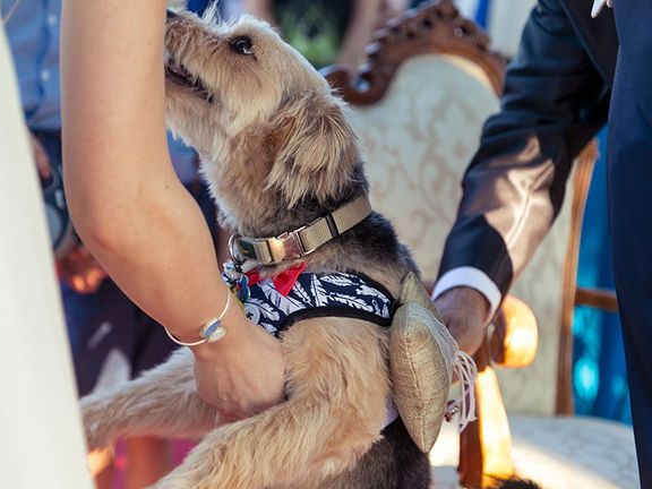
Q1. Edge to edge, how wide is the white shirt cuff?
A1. 0.07 m.

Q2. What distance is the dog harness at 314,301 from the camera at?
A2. 1.20 m.

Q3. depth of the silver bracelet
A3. 1.10 m.

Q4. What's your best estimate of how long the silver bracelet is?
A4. 0.06 m.

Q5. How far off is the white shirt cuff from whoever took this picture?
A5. 1.51 m.

